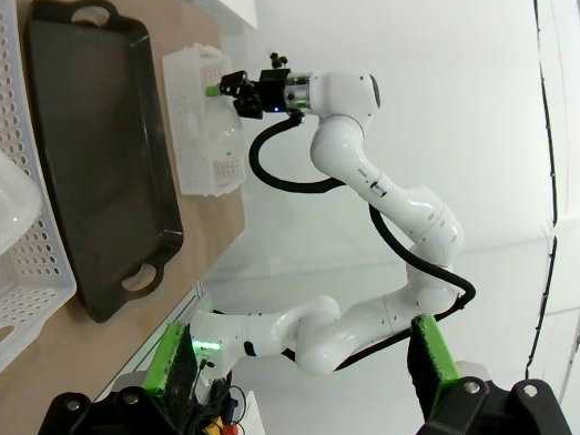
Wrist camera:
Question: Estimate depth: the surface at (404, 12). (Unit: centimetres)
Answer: 144.6 cm

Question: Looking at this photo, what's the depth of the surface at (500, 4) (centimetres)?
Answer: 135.1 cm

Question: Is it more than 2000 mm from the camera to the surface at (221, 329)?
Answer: No

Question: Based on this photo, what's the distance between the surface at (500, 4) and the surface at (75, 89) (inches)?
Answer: 64.5 in

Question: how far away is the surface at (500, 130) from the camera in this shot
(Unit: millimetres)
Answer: 1486 mm

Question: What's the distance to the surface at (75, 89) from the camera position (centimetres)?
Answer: 44.8 cm

